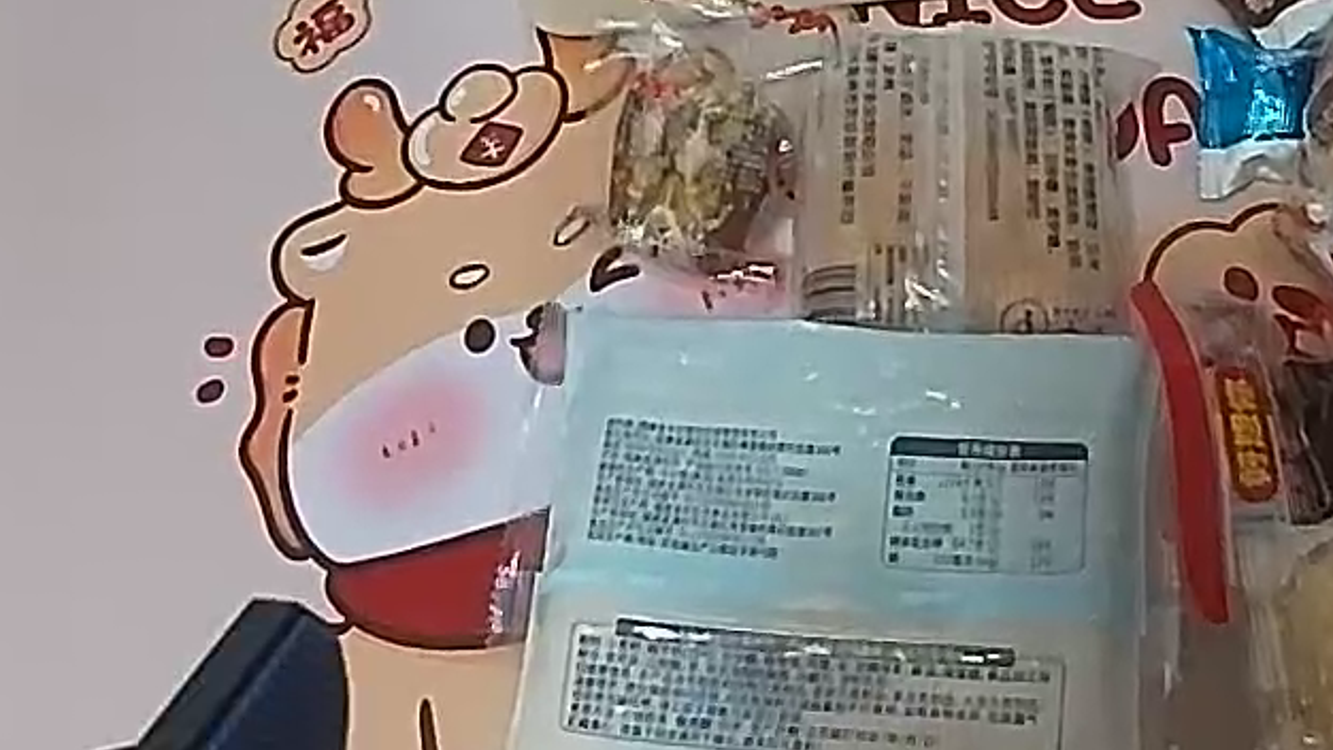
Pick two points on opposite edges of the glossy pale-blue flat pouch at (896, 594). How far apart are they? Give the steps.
Actual span ≈ 13.8 cm
Opposite edges: (545, 552), (1167, 627)
Span in the image = √((1167 - 545)² + (627 - 552)²) = 627 px
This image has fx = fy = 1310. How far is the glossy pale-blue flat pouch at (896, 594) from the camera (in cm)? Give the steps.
Distance from the camera = focal length · actual span / span in the image = 1310 · 13.8 / 627 = 28.8 cm
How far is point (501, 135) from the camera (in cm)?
38.6
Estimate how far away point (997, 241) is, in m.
0.31
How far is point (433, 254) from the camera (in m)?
0.36
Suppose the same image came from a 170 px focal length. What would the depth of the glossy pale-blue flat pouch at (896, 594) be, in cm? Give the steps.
Distance from the camera = focal length · actual span / span in the image = 170 · 13.8 / 627 = 3.7 cm
